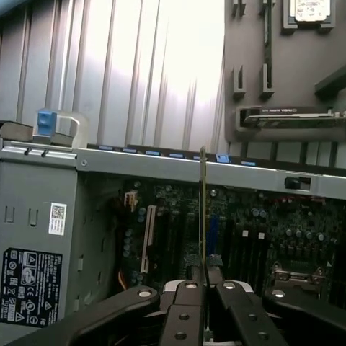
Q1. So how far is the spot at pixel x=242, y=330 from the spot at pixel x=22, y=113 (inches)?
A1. 16.5 inches

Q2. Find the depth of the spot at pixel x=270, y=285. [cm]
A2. 35.8 centimetres

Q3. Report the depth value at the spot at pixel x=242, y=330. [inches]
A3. 3.0 inches

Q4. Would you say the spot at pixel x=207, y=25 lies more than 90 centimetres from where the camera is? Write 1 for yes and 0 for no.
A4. 0

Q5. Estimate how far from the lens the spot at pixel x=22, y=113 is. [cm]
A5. 40.3 centimetres

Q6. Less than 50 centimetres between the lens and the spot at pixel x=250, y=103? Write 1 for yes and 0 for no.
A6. 1

